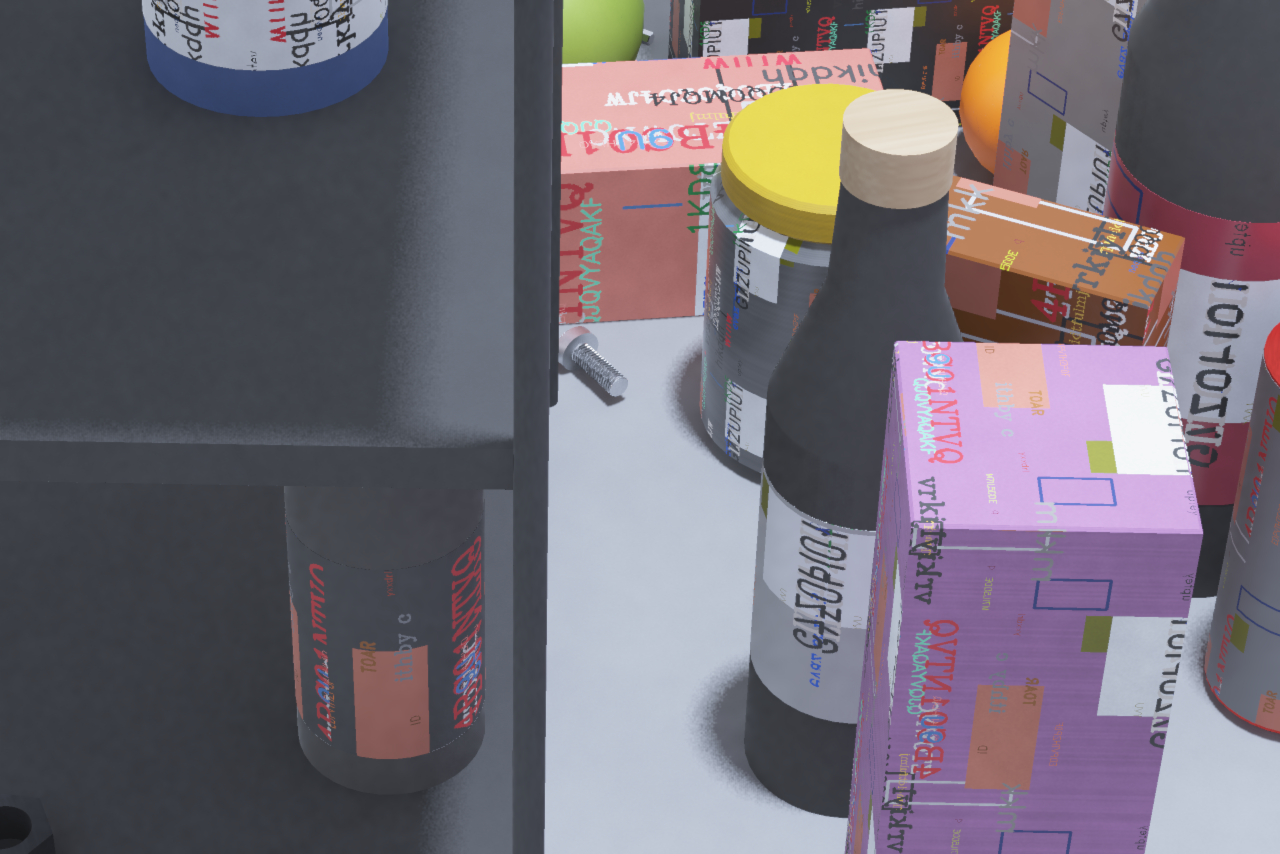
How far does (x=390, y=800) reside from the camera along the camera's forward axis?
3.156 feet

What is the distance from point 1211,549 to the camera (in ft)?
3.42

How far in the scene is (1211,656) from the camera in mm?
1015

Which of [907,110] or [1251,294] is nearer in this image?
[907,110]

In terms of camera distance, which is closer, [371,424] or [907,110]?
[371,424]

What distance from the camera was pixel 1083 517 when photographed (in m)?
0.76

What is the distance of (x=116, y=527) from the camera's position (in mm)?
1050

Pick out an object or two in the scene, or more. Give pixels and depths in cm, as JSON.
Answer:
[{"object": "bolt", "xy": [588, 359], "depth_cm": 112.6}]

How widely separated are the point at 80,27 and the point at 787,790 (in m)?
0.30

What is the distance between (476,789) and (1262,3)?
32.1 centimetres

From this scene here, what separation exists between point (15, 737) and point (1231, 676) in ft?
1.21

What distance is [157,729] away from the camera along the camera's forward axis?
0.98 m

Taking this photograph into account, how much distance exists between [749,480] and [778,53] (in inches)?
6.70

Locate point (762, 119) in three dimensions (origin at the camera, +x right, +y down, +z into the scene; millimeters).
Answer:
(39, -99, 1054)

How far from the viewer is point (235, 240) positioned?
839 mm

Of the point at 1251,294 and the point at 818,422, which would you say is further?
the point at 1251,294

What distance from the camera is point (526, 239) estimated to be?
734 millimetres

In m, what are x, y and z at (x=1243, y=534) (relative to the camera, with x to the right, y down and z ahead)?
(0.179, 0.032, 0.976)
